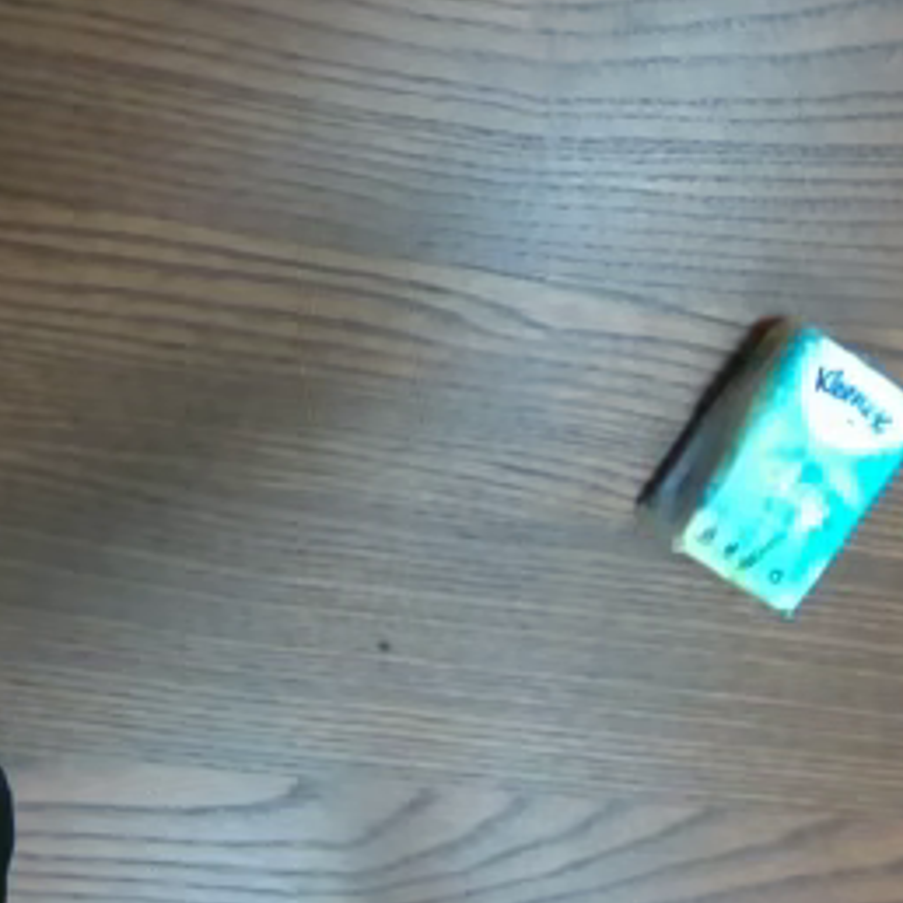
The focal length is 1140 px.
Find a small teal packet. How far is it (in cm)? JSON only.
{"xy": [789, 456], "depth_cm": 32.4}
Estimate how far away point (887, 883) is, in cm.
39.1
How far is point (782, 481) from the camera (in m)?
0.325
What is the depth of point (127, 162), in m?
0.309
